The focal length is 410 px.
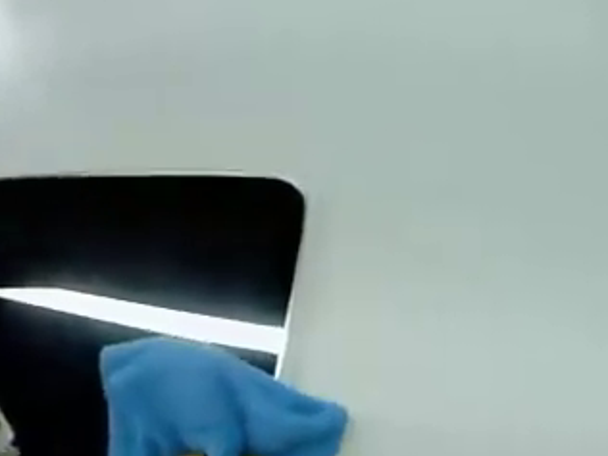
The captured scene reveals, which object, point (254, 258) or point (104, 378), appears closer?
point (104, 378)

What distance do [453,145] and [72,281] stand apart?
184 millimetres

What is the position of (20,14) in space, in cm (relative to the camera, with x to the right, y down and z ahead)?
(-30.4, -26.7, 34.1)

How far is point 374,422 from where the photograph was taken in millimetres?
128

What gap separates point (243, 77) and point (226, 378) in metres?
0.16

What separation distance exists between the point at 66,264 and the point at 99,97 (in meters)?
0.12

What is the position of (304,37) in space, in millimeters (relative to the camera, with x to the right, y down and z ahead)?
(6, -113, 224)

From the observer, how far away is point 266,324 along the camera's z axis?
0.14 metres

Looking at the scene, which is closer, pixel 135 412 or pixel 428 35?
pixel 135 412

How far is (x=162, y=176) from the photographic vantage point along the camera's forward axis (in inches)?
7.07

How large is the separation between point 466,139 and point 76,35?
30.1cm

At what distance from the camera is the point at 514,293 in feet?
0.47

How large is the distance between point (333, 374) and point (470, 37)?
0.21 metres

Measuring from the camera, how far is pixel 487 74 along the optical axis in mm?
199

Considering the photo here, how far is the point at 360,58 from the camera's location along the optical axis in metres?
0.21

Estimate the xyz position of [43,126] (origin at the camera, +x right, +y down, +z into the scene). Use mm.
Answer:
(-165, -73, 221)

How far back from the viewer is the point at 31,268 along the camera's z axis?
165 millimetres

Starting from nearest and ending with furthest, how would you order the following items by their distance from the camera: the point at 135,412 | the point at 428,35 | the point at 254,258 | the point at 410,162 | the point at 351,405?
the point at 135,412 < the point at 351,405 < the point at 254,258 < the point at 410,162 < the point at 428,35

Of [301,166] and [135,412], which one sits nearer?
[135,412]

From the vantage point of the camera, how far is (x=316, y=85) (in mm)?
202

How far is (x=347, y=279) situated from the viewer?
152mm

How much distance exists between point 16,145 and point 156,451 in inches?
8.87

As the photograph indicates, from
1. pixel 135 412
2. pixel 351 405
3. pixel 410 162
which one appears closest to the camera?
pixel 135 412
